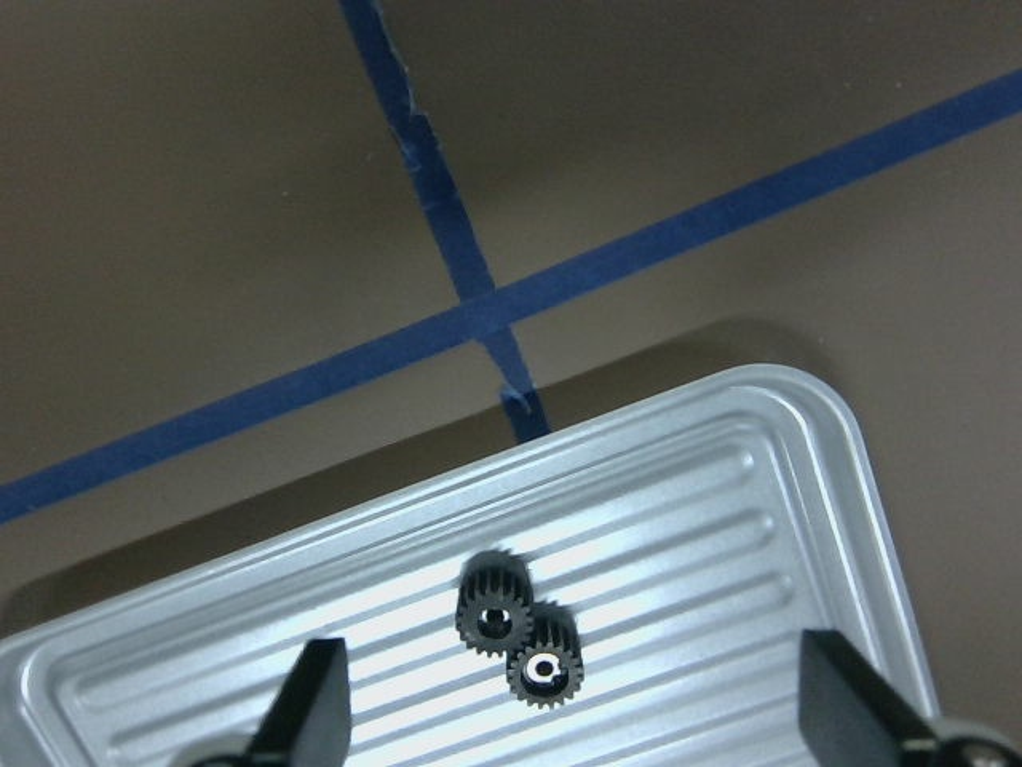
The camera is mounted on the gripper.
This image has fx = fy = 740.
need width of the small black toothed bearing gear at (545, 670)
Something like 1.8 centimeters.

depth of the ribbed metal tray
Somewhere near 20.7 centimeters.

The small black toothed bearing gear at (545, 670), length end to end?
Roughly 2.5 centimeters at its longest.

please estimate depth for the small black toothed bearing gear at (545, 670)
Looks like 20.6 centimeters.

